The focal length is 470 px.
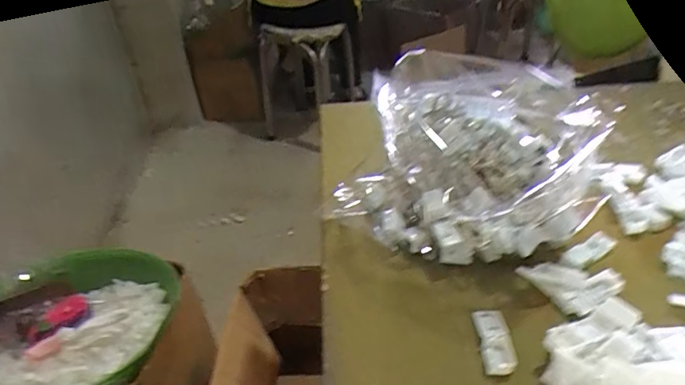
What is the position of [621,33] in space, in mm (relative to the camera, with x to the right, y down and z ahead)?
(782, -447, 1309)

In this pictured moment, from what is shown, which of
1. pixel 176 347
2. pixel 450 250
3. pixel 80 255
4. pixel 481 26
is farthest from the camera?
pixel 481 26

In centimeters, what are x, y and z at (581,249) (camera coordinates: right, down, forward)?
(21.8, 5.2, 42.6)

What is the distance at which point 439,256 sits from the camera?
0.429 metres

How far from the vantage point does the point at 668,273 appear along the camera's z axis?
1.346 feet

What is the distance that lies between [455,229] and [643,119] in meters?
0.385

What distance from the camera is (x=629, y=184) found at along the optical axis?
0.495 meters

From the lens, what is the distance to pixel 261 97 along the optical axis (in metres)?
1.865

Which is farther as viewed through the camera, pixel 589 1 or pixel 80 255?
pixel 589 1

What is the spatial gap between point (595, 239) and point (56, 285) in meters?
1.046

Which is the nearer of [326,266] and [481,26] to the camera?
[326,266]

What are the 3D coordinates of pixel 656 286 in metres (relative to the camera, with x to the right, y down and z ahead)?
(0.271, 0.081, 0.402)

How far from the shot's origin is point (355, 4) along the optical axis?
5.693ft

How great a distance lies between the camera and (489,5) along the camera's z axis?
234.6cm

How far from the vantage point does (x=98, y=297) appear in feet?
3.286

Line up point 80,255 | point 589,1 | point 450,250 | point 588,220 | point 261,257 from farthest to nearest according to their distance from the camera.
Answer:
point 261,257
point 589,1
point 80,255
point 588,220
point 450,250

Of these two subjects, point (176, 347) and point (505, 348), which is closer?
point (505, 348)

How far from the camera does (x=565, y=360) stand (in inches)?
12.45

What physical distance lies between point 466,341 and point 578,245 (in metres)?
0.152

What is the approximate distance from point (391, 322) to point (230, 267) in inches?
49.03

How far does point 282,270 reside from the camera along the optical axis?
97.1cm

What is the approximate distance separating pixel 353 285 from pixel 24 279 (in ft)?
2.912

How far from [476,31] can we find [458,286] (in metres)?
2.291
